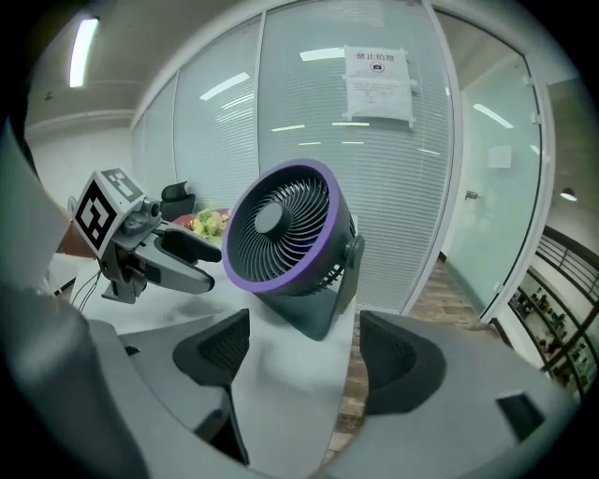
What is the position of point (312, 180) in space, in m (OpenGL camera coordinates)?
(0.012, 0.067, -0.142)

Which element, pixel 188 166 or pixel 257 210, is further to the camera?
pixel 188 166

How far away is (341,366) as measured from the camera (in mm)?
123

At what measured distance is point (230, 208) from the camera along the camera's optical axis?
102.2 cm

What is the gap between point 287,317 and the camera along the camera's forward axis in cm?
18.4

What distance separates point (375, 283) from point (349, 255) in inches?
36.78

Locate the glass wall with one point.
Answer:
(310, 141)

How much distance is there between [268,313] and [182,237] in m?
0.178

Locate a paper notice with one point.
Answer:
(379, 87)

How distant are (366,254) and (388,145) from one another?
622 mm

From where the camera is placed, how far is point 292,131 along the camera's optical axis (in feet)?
2.196

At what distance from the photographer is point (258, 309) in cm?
19.9

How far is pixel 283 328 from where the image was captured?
17.0 cm

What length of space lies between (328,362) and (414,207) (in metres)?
0.821

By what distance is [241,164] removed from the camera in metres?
0.843

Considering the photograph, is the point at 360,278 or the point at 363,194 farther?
the point at 360,278

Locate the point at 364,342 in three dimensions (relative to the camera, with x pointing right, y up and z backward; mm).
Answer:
(40, -62, -73)

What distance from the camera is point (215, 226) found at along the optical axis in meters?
0.455
